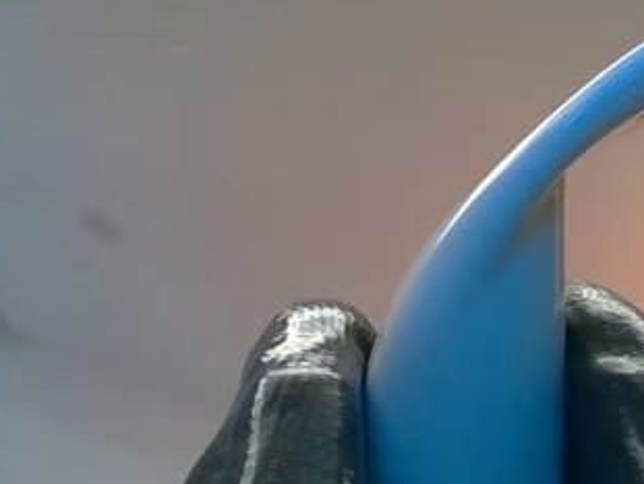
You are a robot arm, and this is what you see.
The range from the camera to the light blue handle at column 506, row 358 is 7.4 centimeters.
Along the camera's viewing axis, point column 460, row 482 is 7.2 centimeters out.
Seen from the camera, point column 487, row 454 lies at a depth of 7.2 centimeters.
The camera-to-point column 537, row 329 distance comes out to 7.5 centimeters.
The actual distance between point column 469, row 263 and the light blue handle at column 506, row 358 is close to 0.9 centimeters.
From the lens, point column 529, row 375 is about 7.4 centimeters away.
